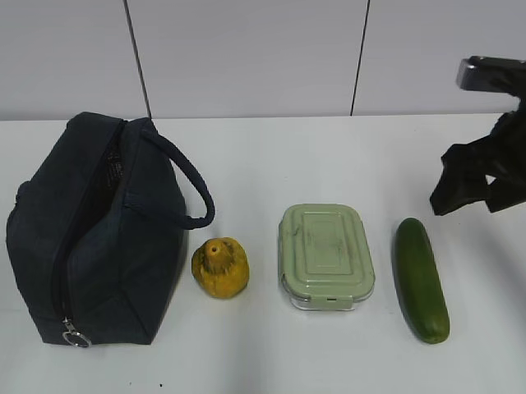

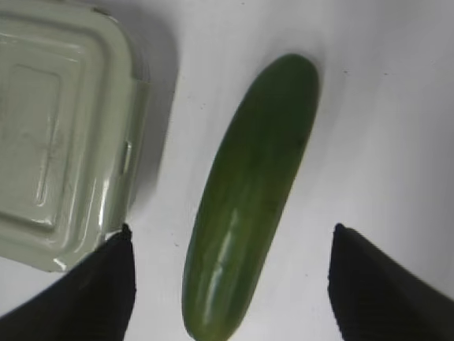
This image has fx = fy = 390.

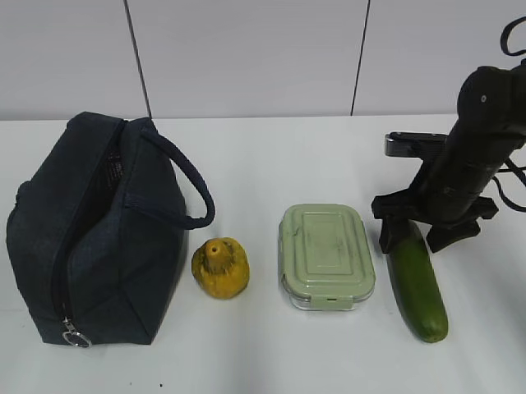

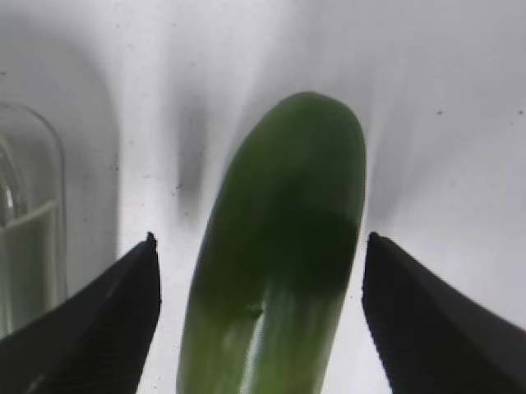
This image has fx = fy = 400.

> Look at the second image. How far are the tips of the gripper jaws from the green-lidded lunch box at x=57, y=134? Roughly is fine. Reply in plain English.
15 cm.
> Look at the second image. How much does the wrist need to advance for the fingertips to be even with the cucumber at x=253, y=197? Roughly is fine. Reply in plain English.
Approx. 9 cm.
